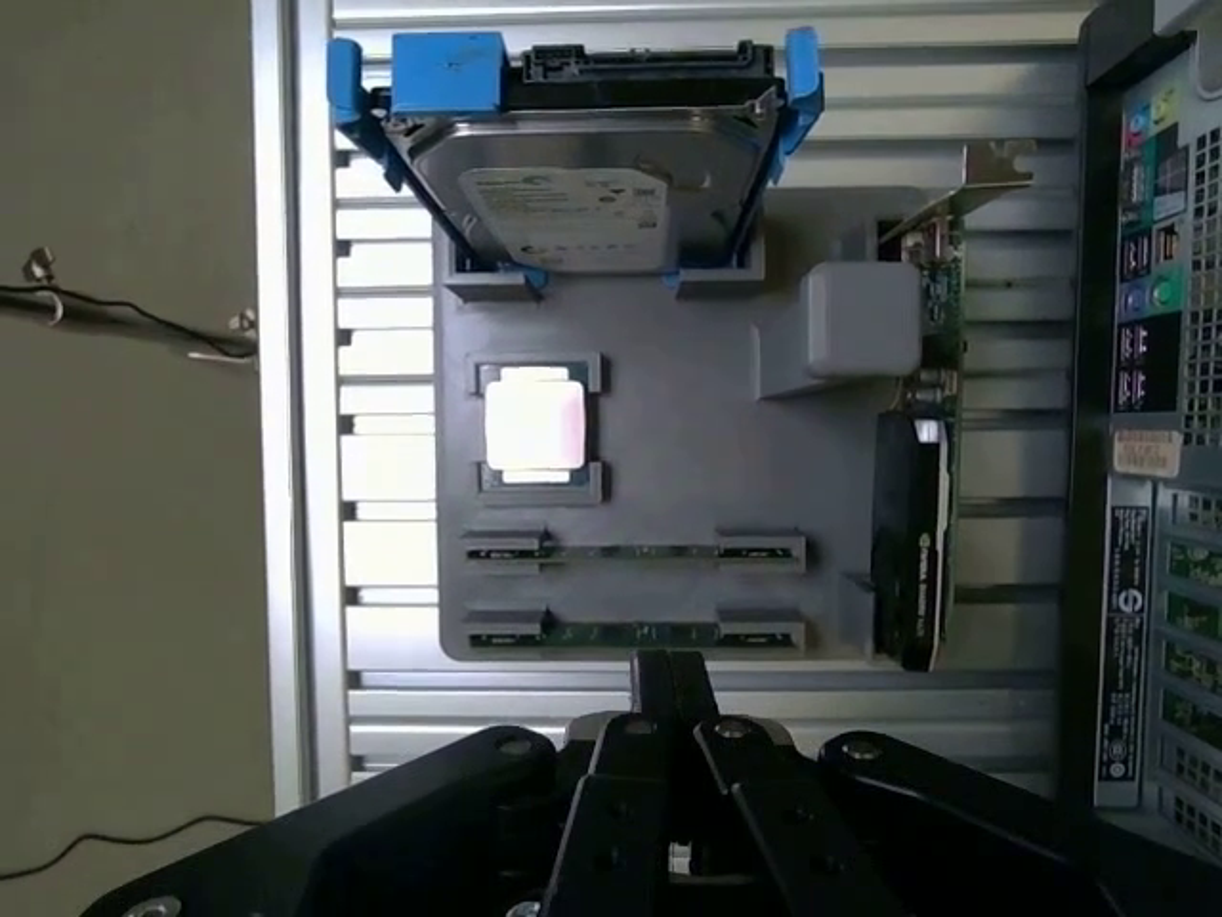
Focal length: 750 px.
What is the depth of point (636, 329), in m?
0.330
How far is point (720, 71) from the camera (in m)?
0.179
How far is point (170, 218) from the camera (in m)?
1.296
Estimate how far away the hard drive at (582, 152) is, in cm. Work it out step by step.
Real size: about 11.2 cm
Opposite edges: (371, 155), (792, 151)
Size in the image = sqrt((792 - 371)^2 + (155 - 151)^2) = 421 px
Depth = focal length * real size / size in the image = 750 * 11.2 / 421 = 20.0 cm
